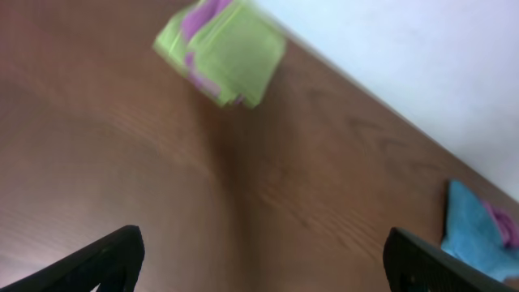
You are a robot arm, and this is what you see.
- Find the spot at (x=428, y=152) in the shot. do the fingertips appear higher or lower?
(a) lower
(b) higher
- a
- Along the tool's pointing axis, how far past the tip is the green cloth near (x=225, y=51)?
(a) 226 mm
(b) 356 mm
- b
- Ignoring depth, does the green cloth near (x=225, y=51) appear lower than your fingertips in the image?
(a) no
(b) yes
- a
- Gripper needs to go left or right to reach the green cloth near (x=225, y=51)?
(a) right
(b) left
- b
